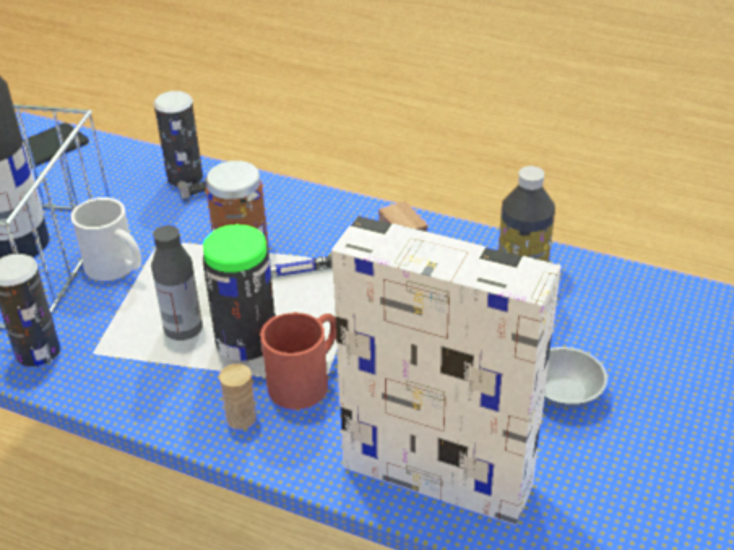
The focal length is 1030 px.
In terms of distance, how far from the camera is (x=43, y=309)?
1170mm

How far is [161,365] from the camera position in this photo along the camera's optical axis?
120.9 centimetres

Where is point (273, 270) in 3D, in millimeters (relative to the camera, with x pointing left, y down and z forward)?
(120, -6, 1319)

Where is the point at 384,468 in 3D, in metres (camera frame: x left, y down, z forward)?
(-0.018, 0.198, 1.056)

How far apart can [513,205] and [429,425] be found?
35.8 centimetres

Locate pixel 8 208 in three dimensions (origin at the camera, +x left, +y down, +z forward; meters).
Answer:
(0.454, -0.084, 1.310)

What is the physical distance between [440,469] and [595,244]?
5.067ft

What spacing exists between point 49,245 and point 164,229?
0.969 feet

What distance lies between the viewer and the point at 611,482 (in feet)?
3.486

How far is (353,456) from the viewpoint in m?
1.066

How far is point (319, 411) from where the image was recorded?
114.8cm

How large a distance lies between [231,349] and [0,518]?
92.8cm

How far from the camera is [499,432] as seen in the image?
3.118 feet

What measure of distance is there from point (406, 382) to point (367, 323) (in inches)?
2.82

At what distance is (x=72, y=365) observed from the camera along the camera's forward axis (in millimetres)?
1212

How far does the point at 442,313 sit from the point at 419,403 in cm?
12.2

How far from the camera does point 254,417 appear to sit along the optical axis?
1.132 meters

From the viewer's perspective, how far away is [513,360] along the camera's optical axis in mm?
887
